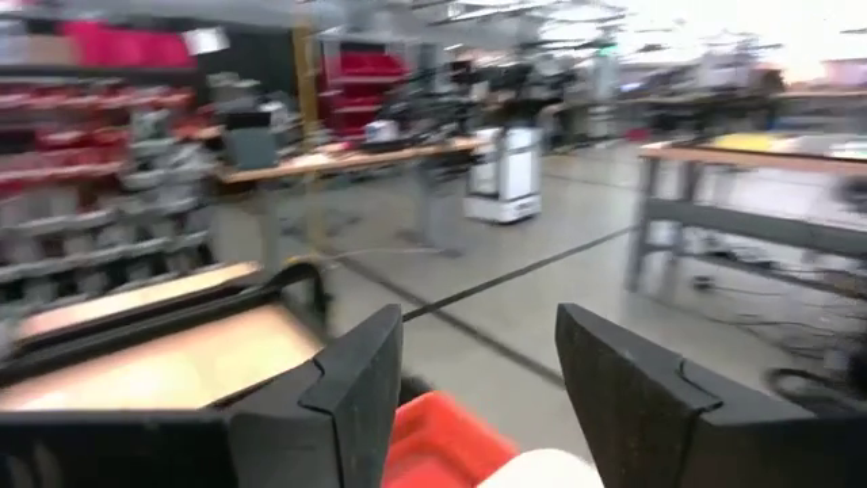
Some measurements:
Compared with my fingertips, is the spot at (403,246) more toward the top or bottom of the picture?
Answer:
top
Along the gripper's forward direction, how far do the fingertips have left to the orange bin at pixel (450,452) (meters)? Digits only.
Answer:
0.166
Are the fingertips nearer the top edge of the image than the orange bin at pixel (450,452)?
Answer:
yes
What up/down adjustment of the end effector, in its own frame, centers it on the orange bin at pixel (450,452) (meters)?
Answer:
0.213 down
